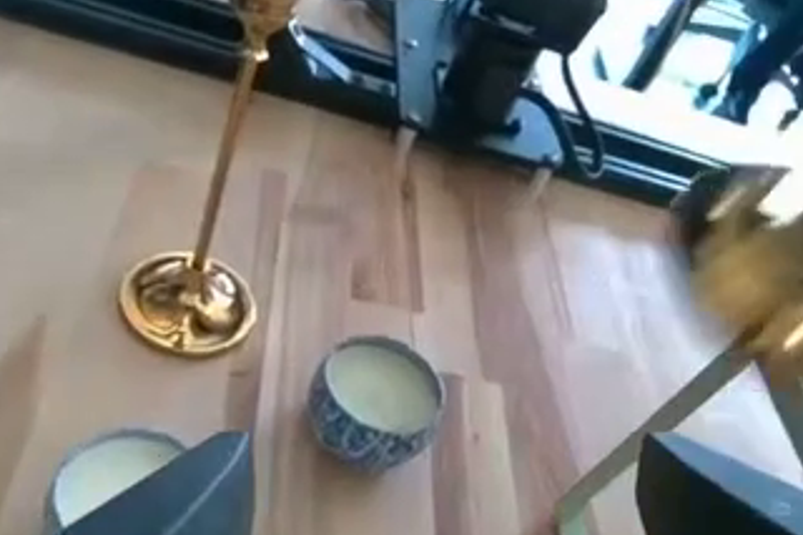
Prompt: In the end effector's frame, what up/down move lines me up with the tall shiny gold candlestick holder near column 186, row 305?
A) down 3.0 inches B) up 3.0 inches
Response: A)

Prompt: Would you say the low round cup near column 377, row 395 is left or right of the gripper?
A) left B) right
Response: A)

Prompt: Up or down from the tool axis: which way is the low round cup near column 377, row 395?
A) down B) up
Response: A)

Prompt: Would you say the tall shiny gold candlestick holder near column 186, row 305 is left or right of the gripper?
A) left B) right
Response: A)

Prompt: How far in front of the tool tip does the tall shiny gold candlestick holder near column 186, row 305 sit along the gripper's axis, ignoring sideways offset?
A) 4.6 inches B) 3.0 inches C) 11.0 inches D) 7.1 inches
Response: C)

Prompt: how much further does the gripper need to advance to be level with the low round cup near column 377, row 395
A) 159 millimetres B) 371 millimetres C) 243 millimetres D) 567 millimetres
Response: C)

